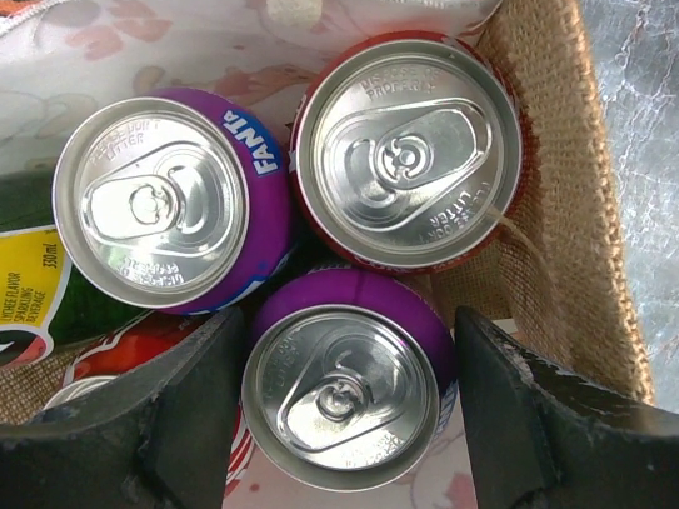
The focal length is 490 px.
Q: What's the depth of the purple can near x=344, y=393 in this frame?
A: Roughly 12.9 centimetres from the viewpoint.
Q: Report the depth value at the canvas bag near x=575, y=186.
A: It's roughly 9.1 centimetres from the lens.
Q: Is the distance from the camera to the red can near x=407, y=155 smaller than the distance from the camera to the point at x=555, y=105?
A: no
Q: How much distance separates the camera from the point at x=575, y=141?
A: 8.6 centimetres from the camera.
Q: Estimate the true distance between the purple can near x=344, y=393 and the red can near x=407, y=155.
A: Around 6.3 centimetres.
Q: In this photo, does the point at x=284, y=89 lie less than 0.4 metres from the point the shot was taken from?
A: yes
